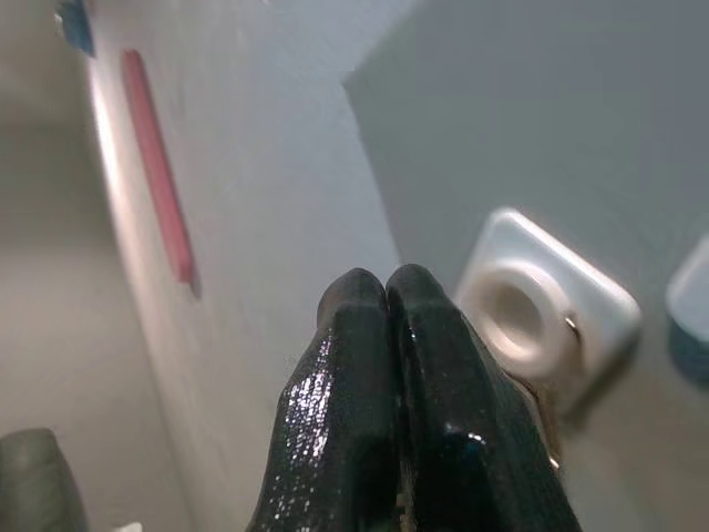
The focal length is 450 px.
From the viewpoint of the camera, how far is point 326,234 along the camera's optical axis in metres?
0.21

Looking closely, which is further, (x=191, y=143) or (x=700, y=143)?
(x=191, y=143)

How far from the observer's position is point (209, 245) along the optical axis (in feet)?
1.32

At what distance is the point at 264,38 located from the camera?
214mm

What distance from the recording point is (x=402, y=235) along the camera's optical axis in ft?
0.53

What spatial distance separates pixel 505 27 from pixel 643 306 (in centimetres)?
6.9

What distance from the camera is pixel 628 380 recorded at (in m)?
0.10

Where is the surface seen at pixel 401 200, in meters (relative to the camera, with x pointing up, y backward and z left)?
(0.021, -0.156, -0.016)

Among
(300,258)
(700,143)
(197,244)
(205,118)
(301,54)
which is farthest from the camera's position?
(197,244)

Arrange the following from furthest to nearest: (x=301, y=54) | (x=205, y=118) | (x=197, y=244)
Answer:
(x=197, y=244), (x=205, y=118), (x=301, y=54)

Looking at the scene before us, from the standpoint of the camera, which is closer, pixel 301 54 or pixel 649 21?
pixel 649 21

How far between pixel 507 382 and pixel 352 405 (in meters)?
0.02

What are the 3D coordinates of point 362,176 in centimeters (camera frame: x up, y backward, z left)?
(3.3, -17.3, -0.3)

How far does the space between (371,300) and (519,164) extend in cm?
5.7

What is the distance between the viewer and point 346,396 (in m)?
0.06

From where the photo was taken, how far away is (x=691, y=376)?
0.09 m

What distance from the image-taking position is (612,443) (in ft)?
0.35

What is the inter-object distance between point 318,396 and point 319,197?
0.15 metres

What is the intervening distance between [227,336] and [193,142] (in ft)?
0.60

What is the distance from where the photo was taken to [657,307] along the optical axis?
9.0 centimetres

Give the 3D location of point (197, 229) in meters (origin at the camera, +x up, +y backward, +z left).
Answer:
(0.030, -0.428, 0.150)

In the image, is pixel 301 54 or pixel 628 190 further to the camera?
pixel 301 54

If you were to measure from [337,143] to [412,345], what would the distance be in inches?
5.07
